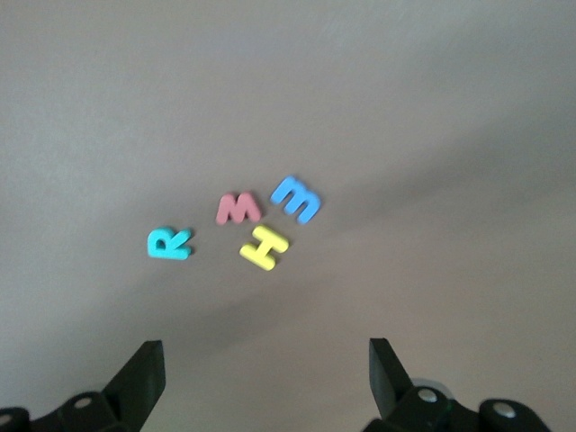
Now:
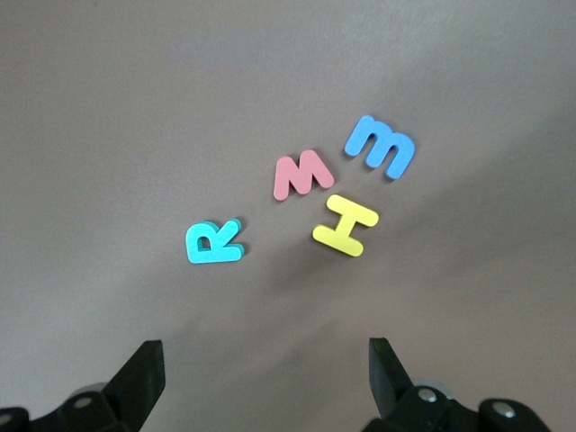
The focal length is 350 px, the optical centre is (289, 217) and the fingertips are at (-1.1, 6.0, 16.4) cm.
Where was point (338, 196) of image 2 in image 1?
[262, 227]
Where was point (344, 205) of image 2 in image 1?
[265, 234]
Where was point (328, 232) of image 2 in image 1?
[251, 251]
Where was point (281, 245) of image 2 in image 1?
[216, 254]
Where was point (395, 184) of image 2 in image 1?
[302, 227]
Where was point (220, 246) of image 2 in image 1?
[172, 248]
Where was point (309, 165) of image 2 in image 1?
[244, 203]
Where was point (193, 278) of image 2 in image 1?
[149, 267]
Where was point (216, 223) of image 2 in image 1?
[171, 230]
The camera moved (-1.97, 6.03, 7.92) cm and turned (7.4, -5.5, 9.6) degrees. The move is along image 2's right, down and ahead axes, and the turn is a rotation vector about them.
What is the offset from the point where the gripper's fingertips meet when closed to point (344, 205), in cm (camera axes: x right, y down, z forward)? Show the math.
Match in image 1: (265, 234)
Lens distortion: small
With the camera's turn undone = (265, 234) rotated by (-7.4, 5.5, -9.6) degrees = (305, 281)
Shift in y = 281 − 205 = 76 px
Pixels from centre = 281 − 217 = 64 px
Depth = (focal length × move down − pixels from centre × move ahead) ÷ shift = (350 × 6.03 − 64 × 7.92) ÷ 76 = (2110.5 − 506.88) ÷ 76 = 1603.62 ÷ 76 = 21.1 cm
Right of the camera = (x − centre x) × depth ÷ focal length = (344 − 289) × 21.1 ÷ 350 = 3.3 cm
Down from the camera = (y − centre y) × depth ÷ focal length = (205 − 217) × 21.1 ÷ 350 = -0.7 cm
From the fingertips = (right, down, depth) − fingertips = (3.3, -0.7, 21.1) − (-1.1, 6.0, 16.4) = (4.4, -6.7, 4.7) cm
Is that point where the fingertips would close? no
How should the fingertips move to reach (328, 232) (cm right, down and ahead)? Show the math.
Match in image 1: (251, 251)
Lens distortion: small
With the camera's turn undone = (251, 251) rotated by (-7.4, 5.5, -9.6) degrees = (294, 300)
Shift in y = 300 − 232 = 68 px
Pixels from centre = 300 − 217 = 83 px
Depth = (focal length × move down − pixels from centre × move ahead) ÷ shift = (350 × 6.03 − 83 × 7.92) ÷ 68 = (2110.5 − 657.36) ÷ 68 = 1453.14 ÷ 68 = 21.4 cm
Right of the camera = (x − centre x) × depth ÷ focal length = (328 − 289) × 21.4 ÷ 350 = 2.4 cm
Down from the camera = (y − centre y) × depth ÷ focal length = (232 − 217) × 21.4 ÷ 350 = 0.9 cm
From the fingertips = (right, down, depth) − fingertips = (2.4, 0.9, 21.4) − (-1.1, 6.0, 16.4) = (3.5, -5.1, 5.0) cm
Is that point where the fingertips would close? no
